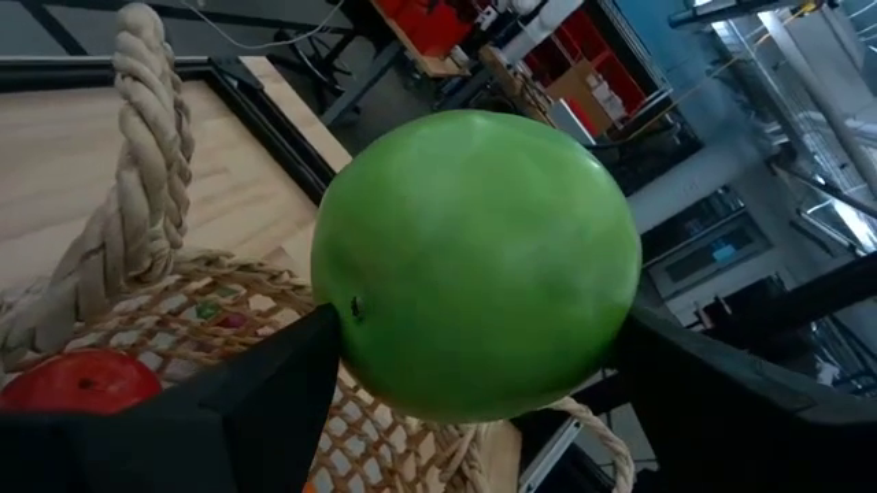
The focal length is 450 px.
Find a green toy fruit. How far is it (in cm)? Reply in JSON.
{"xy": [476, 258], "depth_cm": 8.5}
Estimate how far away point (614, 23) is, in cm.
415.2
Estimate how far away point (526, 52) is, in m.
2.12
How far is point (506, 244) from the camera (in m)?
0.09
